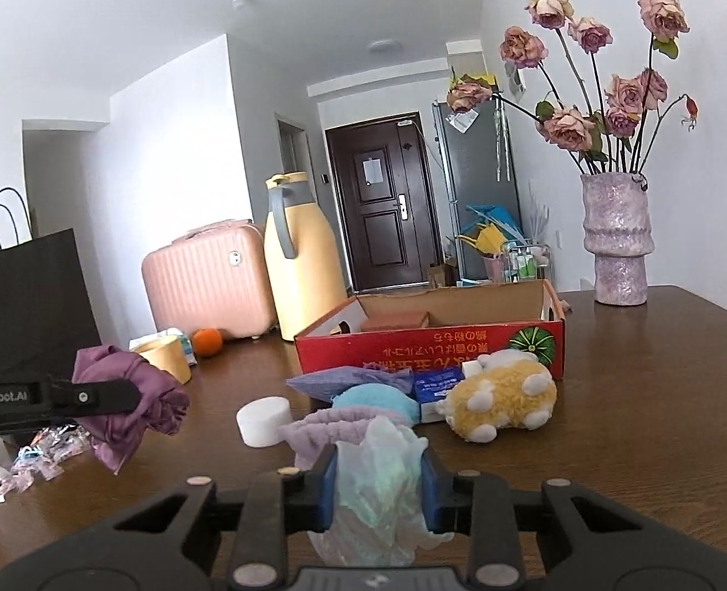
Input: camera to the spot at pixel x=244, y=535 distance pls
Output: 6.8 centimetres.
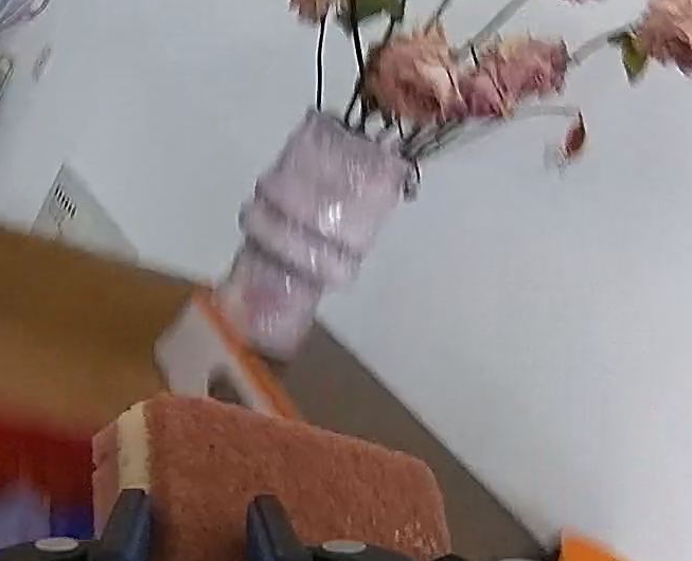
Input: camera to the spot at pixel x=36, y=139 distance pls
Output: 181.4 centimetres.
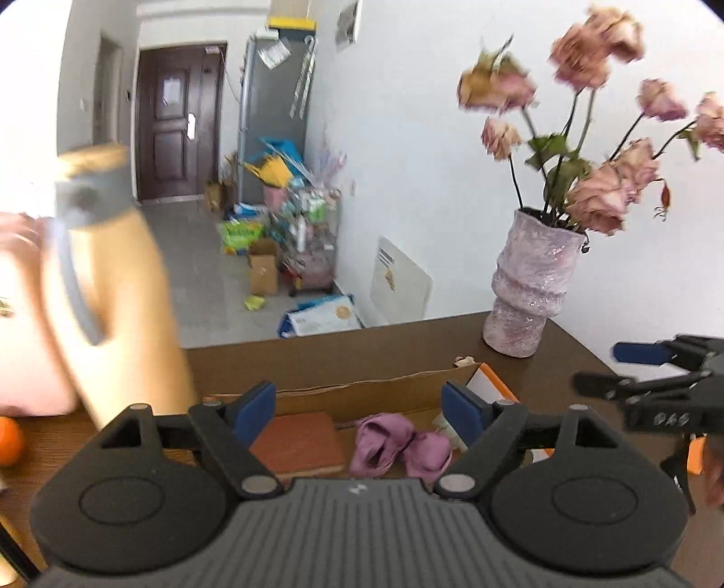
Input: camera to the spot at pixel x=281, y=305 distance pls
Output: 201.6 centimetres.
